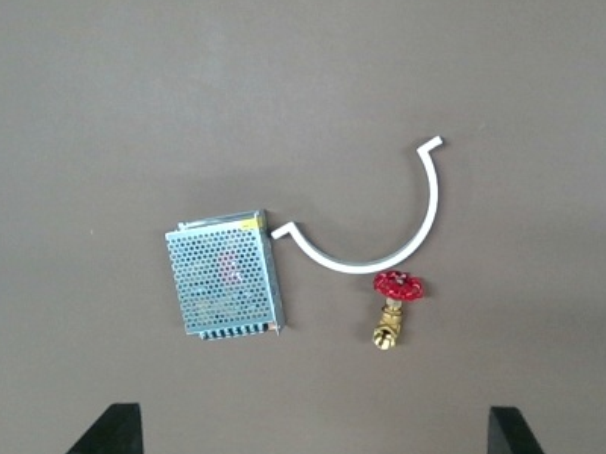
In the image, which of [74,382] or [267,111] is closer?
[267,111]

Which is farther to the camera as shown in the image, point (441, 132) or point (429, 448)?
point (429, 448)

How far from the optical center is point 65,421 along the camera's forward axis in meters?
0.711

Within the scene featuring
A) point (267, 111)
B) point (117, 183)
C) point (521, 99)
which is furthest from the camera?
point (117, 183)

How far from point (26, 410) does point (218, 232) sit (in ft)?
1.108

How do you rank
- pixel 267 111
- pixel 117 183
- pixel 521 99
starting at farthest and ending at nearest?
pixel 117 183 → pixel 267 111 → pixel 521 99

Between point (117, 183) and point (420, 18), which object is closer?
point (420, 18)

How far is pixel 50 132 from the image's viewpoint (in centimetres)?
66.8

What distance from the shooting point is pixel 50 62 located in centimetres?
65.8

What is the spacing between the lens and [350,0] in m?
0.591

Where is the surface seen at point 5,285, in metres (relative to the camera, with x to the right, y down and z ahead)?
(-0.340, 0.067, 0.702)

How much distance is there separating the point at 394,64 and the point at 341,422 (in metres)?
0.391

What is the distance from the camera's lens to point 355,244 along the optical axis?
622 millimetres

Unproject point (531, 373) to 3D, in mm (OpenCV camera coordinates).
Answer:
(242, 155, 605)

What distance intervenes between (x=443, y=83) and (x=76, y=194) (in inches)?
16.40

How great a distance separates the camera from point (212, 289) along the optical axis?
0.620 m

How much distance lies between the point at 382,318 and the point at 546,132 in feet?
0.826

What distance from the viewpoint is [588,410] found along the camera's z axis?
0.599 m

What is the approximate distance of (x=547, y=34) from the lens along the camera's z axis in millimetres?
560

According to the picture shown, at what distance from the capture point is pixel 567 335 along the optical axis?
0.593 metres

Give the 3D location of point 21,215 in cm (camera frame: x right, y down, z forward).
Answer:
(-31.5, -1.3, 68.7)

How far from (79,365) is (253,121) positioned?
1.137 ft

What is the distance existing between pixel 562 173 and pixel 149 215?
0.441 metres
